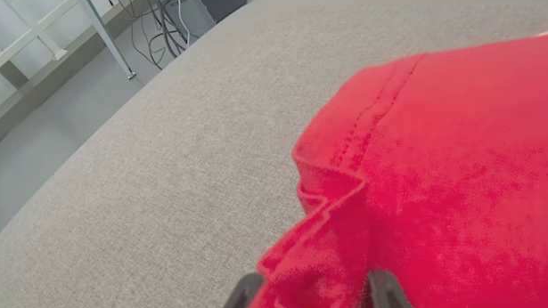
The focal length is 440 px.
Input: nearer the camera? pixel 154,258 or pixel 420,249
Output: pixel 420,249
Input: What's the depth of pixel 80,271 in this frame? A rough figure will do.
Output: 28 centimeters
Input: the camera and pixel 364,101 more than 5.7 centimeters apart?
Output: yes
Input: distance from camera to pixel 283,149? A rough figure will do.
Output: 25 centimeters
